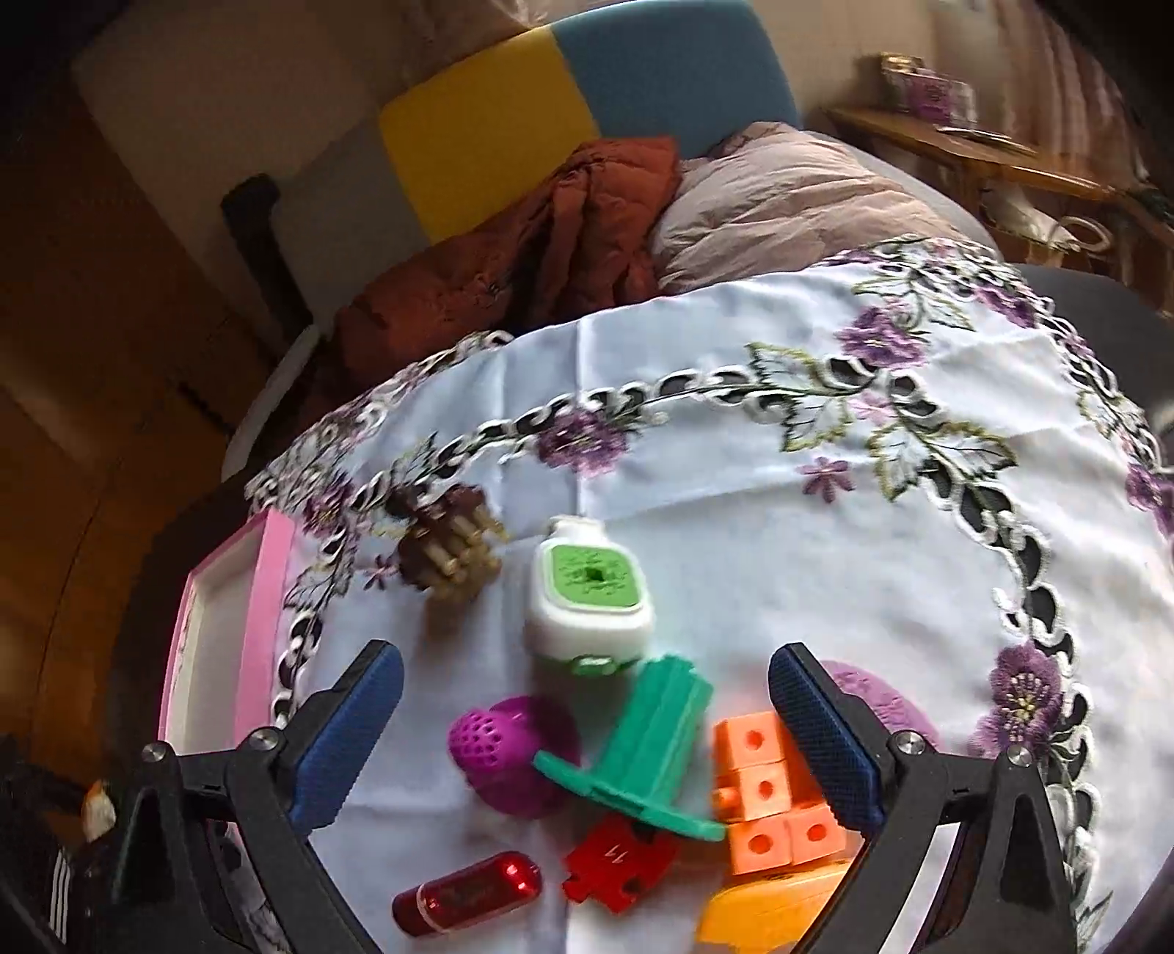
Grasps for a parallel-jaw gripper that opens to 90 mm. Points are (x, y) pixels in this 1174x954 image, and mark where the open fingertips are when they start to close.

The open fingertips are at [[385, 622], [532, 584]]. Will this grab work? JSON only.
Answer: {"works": false, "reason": "slips"}

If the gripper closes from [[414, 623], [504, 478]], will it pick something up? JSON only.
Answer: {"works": true}

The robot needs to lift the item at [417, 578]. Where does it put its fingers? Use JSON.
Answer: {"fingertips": [[412, 619], [511, 484]]}

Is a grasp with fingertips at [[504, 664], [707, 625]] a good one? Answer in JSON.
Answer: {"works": true}

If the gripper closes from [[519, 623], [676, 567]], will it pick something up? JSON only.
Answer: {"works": true}

